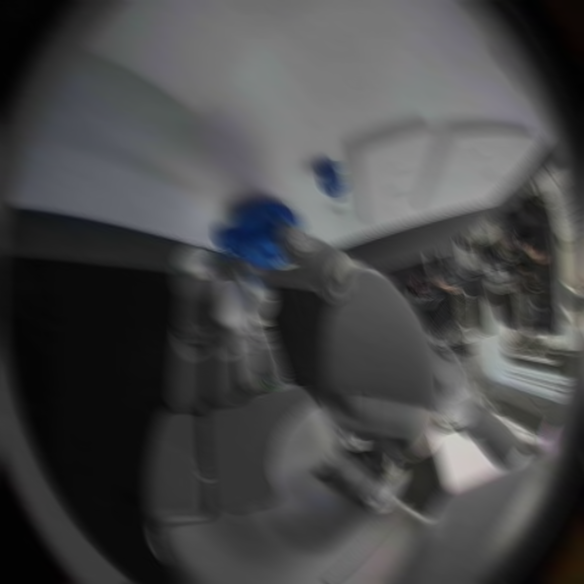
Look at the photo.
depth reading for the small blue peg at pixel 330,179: 0.090 metres
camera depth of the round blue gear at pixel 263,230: 0.119 metres
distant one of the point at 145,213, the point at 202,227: The point at 202,227
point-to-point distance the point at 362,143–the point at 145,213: 0.153 metres
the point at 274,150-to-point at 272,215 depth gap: 0.038 metres
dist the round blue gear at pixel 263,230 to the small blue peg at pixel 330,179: 0.056 metres
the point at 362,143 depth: 0.075 metres
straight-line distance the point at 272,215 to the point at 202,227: 0.068 metres
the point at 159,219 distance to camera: 0.104 metres
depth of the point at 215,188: 0.095 metres
